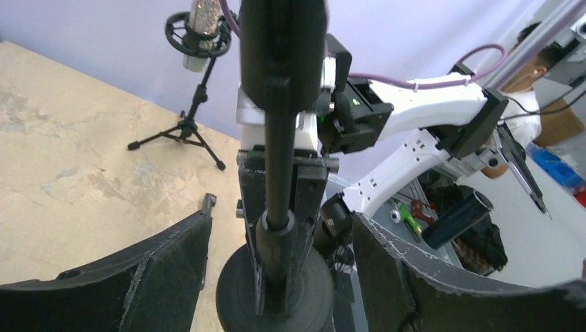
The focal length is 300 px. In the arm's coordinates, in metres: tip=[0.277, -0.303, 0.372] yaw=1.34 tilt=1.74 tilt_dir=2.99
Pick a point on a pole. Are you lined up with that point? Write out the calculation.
Pole: pixel (278, 166)
Going straight down, the gripper lands at: (275, 226)
Offset right in the picture ≈ -0.021 m
Offset up in the picture ≈ -0.022 m (measured parallel to the ground, though from here the point appears above the landing spot)
Picture right, in the arm's axes = (cos(yaw), sin(yaw)) = (cos(1.34), sin(1.34)) = (0.229, 0.973)
Picture up, in the arm's axes = (-sin(yaw), cos(yaw)) = (-0.973, 0.229)
Move = offset right × picture right + offset up × picture up = -0.021 × (0.229, 0.973) + (-0.022) × (-0.973, 0.229) = (0.017, -0.025) m
Target = tip + move = (0.277, -0.303) + (0.017, -0.025) = (0.294, -0.328) m
Length of the move = √(0.017² + (-0.025)²) = 0.030 m
Lined up (within 0.02 m)? 0.030 ≥ 0.02, so no
